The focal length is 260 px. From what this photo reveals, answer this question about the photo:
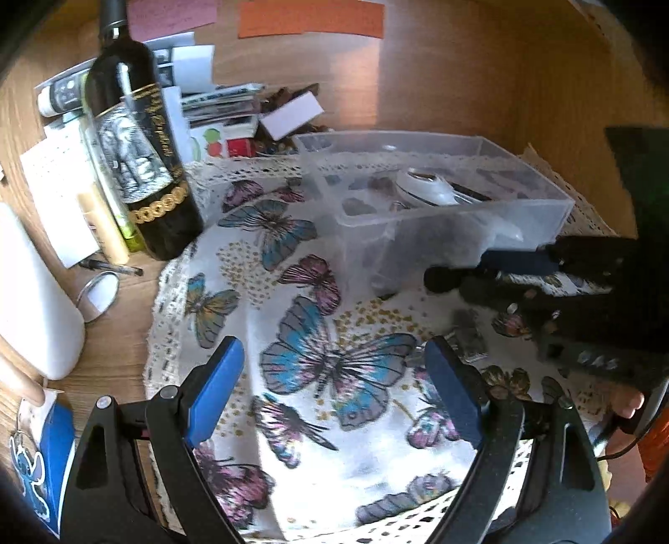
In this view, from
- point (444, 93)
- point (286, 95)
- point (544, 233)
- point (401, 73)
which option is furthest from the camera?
point (444, 93)

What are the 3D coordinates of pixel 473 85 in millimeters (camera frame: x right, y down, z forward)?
(255, -341, 330)

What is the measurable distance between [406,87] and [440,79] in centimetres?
7.0

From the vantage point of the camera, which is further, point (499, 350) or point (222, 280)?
point (222, 280)

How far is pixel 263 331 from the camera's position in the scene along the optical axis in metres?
0.158

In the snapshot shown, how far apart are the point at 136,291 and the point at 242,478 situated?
0.192 metres

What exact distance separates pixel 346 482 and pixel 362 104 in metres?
0.434

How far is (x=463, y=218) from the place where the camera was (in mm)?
142

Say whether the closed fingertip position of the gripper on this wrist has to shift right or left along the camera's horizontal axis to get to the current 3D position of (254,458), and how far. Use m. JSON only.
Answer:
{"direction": "left", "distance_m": 0.040}

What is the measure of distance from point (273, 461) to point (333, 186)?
272 mm

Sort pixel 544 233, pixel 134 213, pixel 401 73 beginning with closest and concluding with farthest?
pixel 134 213, pixel 544 233, pixel 401 73

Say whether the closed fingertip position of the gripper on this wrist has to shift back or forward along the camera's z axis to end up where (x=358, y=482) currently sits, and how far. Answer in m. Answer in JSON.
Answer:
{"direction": "back", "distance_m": 0.035}

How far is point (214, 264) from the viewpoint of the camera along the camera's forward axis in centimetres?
19.8

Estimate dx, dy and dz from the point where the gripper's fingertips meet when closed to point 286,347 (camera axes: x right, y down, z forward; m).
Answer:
(-0.030, 0.013, 0.020)

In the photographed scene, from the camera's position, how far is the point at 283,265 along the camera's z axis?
19.7 centimetres

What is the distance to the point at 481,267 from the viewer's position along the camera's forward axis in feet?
0.529

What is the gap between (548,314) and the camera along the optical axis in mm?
86

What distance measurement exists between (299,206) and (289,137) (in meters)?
0.100

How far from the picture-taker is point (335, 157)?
29.5 centimetres

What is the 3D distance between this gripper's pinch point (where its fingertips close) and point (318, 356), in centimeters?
2.7

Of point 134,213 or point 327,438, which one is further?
point 134,213

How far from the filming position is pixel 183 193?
197 mm

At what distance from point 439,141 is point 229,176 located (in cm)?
24.9

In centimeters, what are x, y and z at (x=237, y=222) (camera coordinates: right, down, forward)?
(-9.1, -4.4, 22.5)

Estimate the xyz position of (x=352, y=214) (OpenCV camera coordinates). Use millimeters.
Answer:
(17, -54, 248)

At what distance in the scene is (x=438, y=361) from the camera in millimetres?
92

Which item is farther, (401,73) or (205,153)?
(401,73)
